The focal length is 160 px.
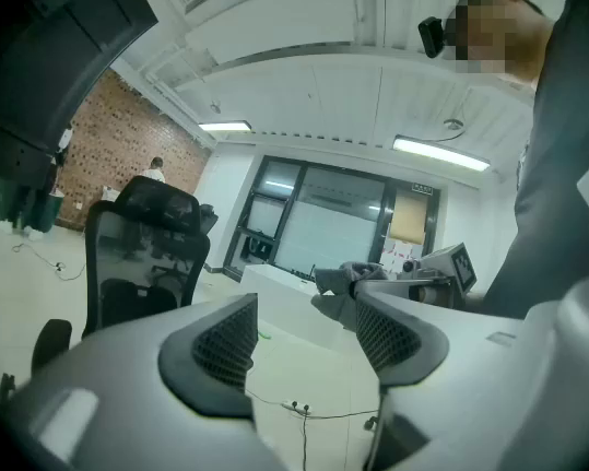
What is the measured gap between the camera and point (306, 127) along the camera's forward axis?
8.072 feet

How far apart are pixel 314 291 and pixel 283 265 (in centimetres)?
99.5

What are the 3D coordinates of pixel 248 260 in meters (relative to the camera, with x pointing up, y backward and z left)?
(-0.523, -3.362, 0.939)

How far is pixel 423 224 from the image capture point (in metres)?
2.328

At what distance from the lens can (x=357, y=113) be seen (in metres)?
1.765

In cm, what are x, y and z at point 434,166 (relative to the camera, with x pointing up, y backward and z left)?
(107.9, -201.4, -228.8)

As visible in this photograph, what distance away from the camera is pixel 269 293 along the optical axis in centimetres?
214.8

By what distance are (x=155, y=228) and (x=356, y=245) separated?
8.754 ft

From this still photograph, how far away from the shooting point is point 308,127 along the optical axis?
8.000 ft

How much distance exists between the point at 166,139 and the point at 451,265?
411.5 cm

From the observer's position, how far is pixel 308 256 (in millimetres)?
2923

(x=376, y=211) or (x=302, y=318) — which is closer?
(x=302, y=318)

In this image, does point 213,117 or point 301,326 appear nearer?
point 301,326

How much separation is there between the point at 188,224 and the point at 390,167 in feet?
9.487

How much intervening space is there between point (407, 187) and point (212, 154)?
4393 mm

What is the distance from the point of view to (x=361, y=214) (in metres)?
2.745

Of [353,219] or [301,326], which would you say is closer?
[301,326]

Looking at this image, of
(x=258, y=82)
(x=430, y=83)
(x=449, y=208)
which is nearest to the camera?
(x=430, y=83)

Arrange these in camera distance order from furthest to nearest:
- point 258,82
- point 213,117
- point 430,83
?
point 213,117 > point 258,82 > point 430,83

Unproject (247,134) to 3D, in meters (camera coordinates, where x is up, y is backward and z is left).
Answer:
(2.234, -3.261, 1.099)

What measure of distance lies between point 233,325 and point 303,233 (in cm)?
293.9

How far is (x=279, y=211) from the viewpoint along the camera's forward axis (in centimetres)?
326.4

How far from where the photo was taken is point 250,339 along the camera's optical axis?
4.37 inches
